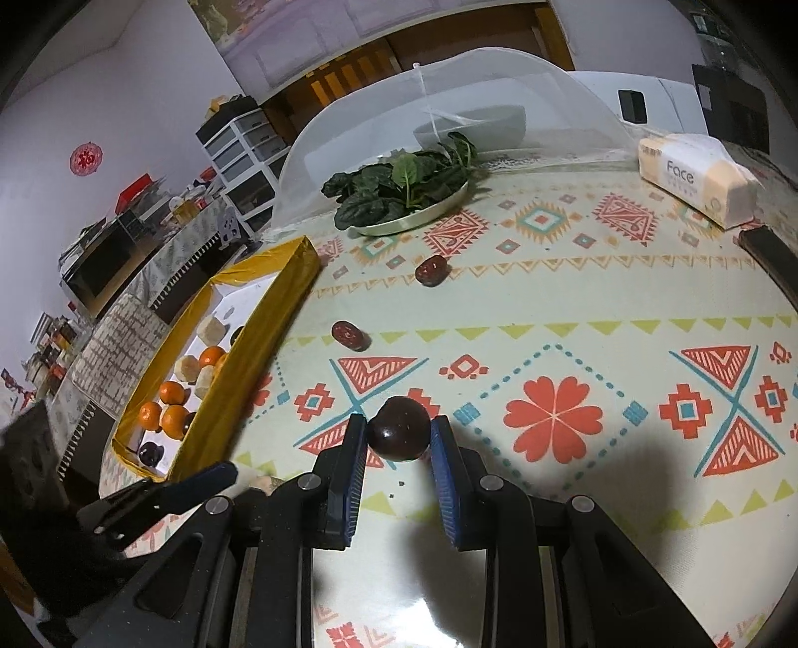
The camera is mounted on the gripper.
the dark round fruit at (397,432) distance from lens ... 114 mm
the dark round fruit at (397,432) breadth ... 24 mm
